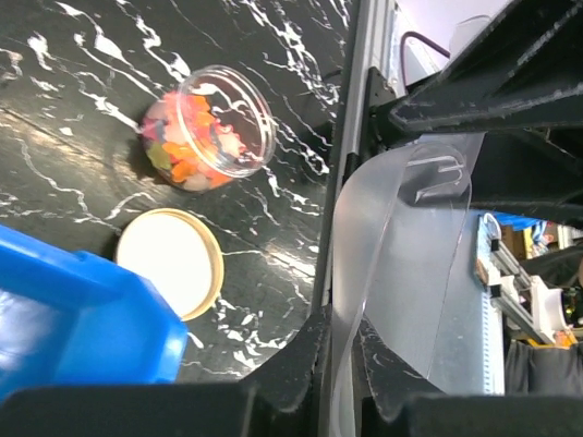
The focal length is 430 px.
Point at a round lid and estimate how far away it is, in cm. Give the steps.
Position in the image: (168, 245)
Edge pixels: (134, 221), (218, 292)
Size in pixels = sqrt((218 - 134)**2 + (292 - 221)**2) = 110 px
True size ~ 8.4 cm
Distance from the camera = focal length * true size / size in pixels = 430 * 8.4 / 110 = 32.8 cm
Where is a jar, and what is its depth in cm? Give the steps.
Position in the image: (209, 133)
Edge pixels: (156, 167), (262, 96)
Size in pixels = sqrt((262 - 156)**2 + (167 - 96)**2) = 128 px
True size ~ 10.3 cm
Distance from the camera = focal length * true size / size in pixels = 430 * 10.3 / 128 = 34.6 cm
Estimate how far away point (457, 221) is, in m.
0.184
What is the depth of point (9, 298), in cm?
23.9
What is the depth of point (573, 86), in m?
0.149
